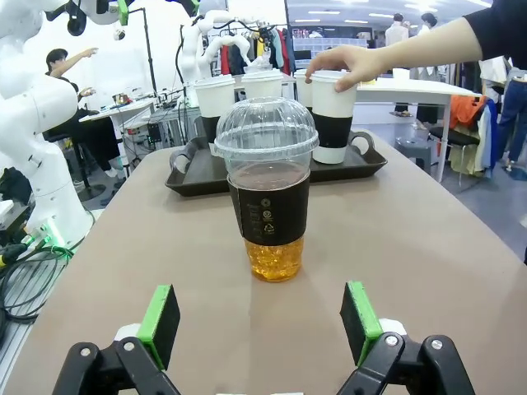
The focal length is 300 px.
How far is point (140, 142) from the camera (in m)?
2.420
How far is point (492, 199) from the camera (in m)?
1.971
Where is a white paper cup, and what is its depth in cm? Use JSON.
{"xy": [264, 84], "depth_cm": 57.4}
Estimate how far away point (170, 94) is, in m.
2.411
